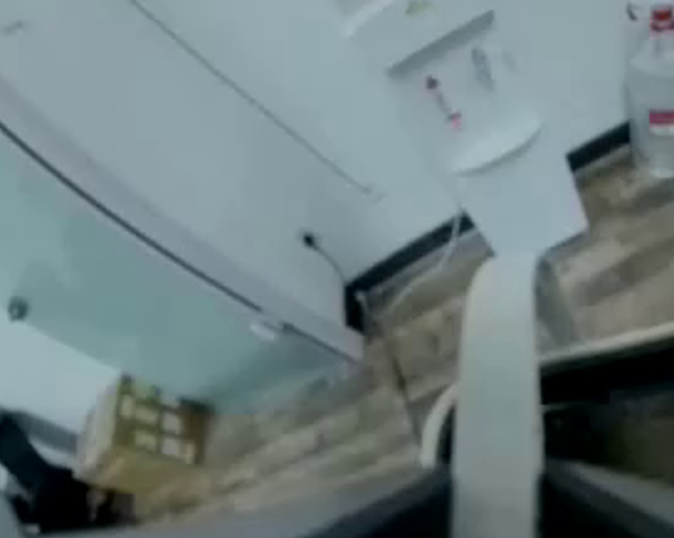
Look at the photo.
> If you stretched a string from the point at (443,292) straight to the point at (672,30), how long would it be?
about 106.5 centimetres
> Compute the depth of the point at (309,339) in camera coordinates.
about 126.8 centimetres
> Which is nearer to us in this shot, the point at (672,30) or the point at (648,114)?
the point at (672,30)
> Is the separation between the point at (443,292) and the camera under 200 centimetres? Return a boolean.
true
> In this photo, does the point at (339,188) lie less than 50 centimetres from the point the shot was taken from? Return a boolean.
false
> Quick sanity check: the point at (643,99) more than 50 centimetres out from the camera? Return a boolean.
true
> the depth at the point at (524,6)?
about 78.1 centimetres
